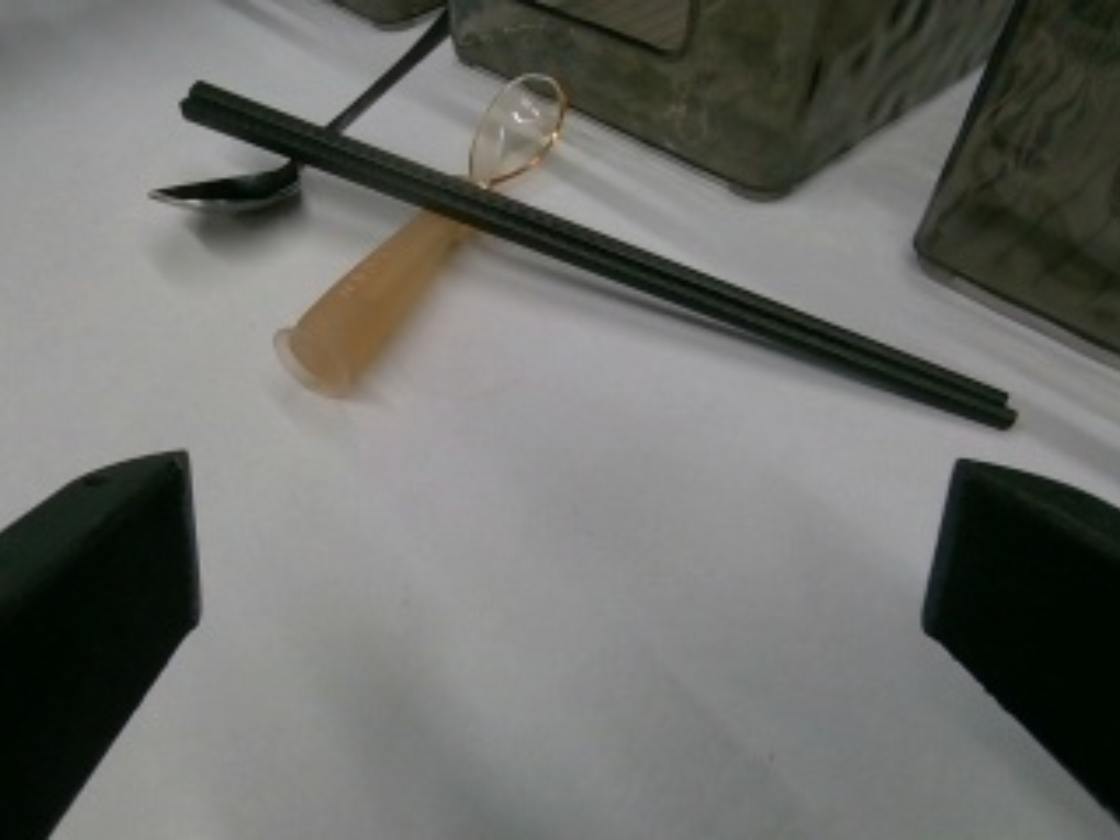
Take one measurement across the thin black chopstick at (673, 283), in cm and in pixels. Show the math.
Real span ≈ 23.2 cm
Opposite edges: (189, 97), (1012, 414)
Apparent span = √((1012 - 189)² + (414 - 97)²) = 882 px
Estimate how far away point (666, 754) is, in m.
0.124
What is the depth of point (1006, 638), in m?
0.079
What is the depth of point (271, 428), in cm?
17.9
